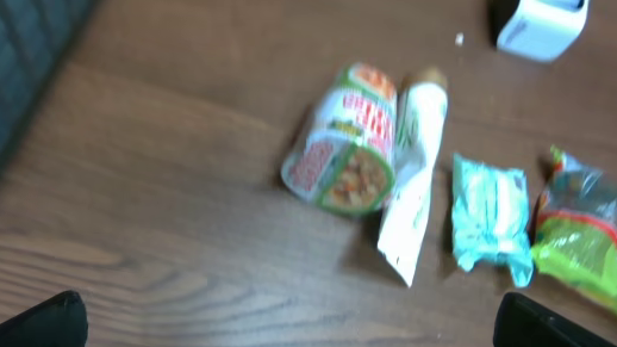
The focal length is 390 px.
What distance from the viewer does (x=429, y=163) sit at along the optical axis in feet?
1.119

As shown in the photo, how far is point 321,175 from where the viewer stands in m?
0.318

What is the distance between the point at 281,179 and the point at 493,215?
0.197 m

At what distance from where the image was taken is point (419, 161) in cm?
34.8

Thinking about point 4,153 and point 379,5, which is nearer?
point 4,153

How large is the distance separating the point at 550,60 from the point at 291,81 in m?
0.373

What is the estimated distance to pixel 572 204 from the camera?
39.5 centimetres

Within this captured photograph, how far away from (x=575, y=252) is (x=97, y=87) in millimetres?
468

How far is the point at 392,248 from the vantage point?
31.2cm

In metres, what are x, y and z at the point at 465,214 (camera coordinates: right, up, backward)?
(0.146, -0.038, -0.371)

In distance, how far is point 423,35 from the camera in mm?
497

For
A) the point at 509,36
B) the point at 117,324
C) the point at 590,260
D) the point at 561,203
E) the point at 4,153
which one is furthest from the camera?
the point at 509,36

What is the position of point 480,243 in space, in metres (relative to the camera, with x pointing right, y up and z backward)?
(0.149, -0.061, -0.344)

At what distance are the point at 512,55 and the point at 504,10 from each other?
0.059m

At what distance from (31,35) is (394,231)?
306 millimetres

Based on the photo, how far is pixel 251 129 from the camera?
1.224ft

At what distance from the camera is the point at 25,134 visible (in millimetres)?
313

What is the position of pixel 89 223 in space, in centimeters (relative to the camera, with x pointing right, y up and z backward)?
(-17.5, -4.0, -29.7)

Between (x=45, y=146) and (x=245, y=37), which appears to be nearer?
(x=45, y=146)

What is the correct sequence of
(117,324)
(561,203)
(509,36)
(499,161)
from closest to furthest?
1. (117,324)
2. (561,203)
3. (499,161)
4. (509,36)

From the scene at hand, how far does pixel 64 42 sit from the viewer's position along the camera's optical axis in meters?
0.321

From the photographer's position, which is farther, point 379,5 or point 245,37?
point 379,5

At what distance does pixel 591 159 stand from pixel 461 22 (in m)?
0.233
